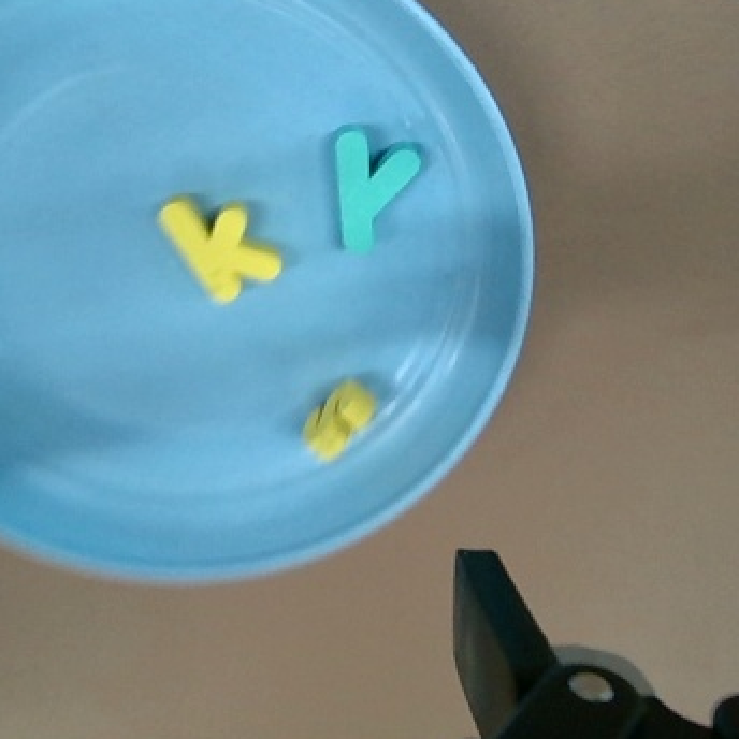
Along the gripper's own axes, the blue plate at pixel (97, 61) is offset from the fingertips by 3.3 cm left, 10.8 cm up and 6.3 cm forward.
